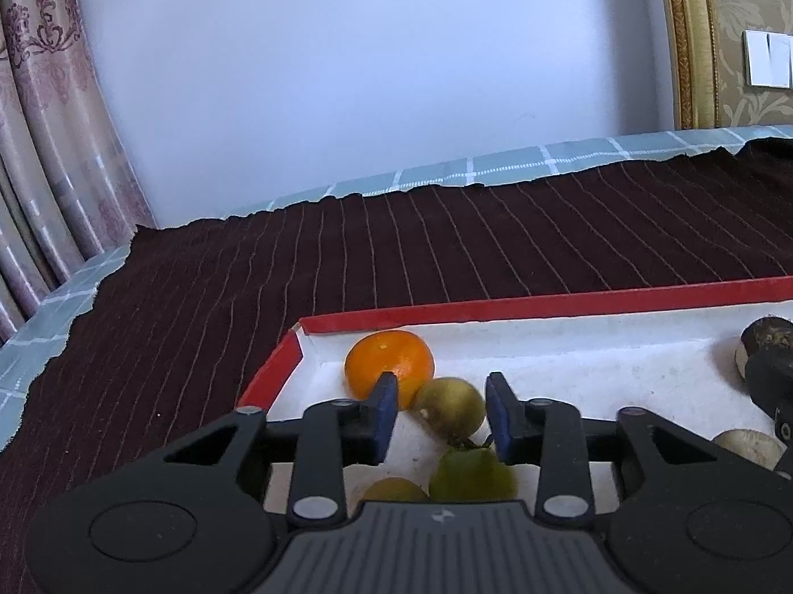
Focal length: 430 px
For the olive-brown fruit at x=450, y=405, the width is 1.2 inches.
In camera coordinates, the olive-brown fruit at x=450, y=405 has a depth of 7.0 inches.
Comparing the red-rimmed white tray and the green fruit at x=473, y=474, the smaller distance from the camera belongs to the green fruit.
